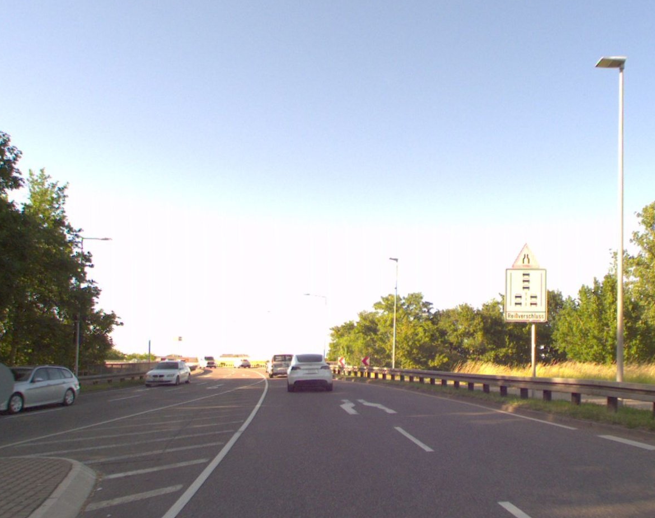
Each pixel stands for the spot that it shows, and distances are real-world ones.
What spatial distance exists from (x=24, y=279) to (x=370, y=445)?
21514 mm

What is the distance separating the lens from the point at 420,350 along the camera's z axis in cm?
4766

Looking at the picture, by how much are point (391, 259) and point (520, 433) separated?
2915 centimetres

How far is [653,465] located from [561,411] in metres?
4.72

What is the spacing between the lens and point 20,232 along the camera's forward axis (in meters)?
22.9

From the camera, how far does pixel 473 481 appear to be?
5.92m

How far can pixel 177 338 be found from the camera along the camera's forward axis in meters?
49.9

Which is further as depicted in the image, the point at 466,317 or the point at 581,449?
the point at 466,317

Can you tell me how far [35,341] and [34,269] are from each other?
8040 millimetres

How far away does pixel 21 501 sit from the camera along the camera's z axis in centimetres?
520

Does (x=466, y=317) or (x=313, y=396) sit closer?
(x=313, y=396)

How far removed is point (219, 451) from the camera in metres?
8.55

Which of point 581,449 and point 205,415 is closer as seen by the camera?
point 581,449

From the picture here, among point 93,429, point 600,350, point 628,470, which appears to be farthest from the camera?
point 600,350

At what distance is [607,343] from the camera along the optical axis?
51883 millimetres

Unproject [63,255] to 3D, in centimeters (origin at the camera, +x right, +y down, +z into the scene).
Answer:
(-1217, 5, 2679)

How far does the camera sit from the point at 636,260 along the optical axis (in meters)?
68.9

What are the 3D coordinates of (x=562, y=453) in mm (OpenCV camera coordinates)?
(3431, 2763, 7290)

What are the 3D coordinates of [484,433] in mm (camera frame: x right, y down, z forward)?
(2976, 3221, 9638)

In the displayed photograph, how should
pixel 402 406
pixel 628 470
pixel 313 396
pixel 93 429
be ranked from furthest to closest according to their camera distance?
pixel 313 396
pixel 402 406
pixel 93 429
pixel 628 470

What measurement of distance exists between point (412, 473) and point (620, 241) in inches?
357

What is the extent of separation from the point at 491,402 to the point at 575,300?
49313mm

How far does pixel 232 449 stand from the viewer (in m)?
8.73
